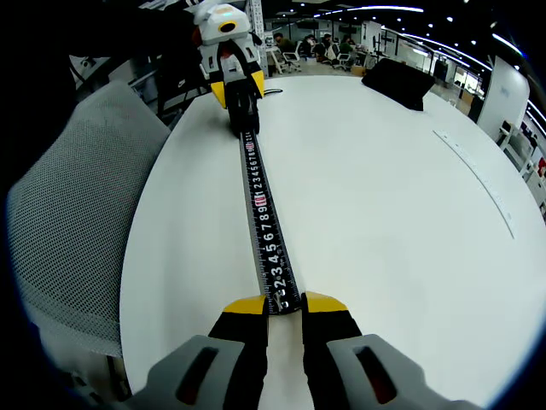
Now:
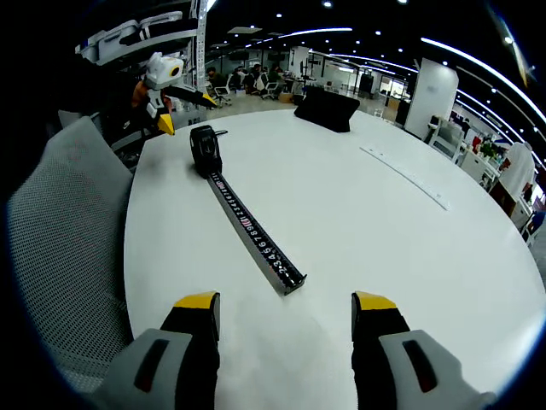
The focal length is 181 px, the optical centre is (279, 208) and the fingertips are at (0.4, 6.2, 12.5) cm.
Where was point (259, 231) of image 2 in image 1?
[272, 215]
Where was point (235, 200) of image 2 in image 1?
[259, 167]
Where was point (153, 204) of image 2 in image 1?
[177, 165]
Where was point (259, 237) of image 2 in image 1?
[269, 224]
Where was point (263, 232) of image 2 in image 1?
[275, 219]
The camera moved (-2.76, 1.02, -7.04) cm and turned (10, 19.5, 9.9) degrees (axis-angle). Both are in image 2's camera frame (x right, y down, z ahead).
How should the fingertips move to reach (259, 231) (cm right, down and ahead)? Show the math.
In image 1: (272, 215)
Lens distortion: small
With the camera's turn undone = (272, 215) rotated by (-10, -19.5, -9.9) degrees = (211, 256)
Shift in x = 211 − 259 = -48 px
Pixels from centre = 211 − 279 = -68 px
Depth = (focal length × move right − pixels from centre × move ahead) ÷ shift = (181 × (-2.76) − (-68) × (-7.04)) ÷ (-48) = (-499.56 − 478.72) ÷ (-48) = -978.28 ÷ (-48) = 20.4 cm
Right of the camera = (x − centre x) × depth ÷ focal length = (259 − 279) × 20.4 ÷ 181 = -2.3 cm
Down from the camera = (y − centre y) × depth ÷ focal length = (231 − 208) × 20.4 ÷ 181 = 2.6 cm
Offset = (right, down, depth) − fingertips = (-2.3, 2.6, 20.4) − (0.4, 6.2, 12.5) = (-2.7, -3.6, 7.9) cm
If I closed now, would that point be between the fingertips? no
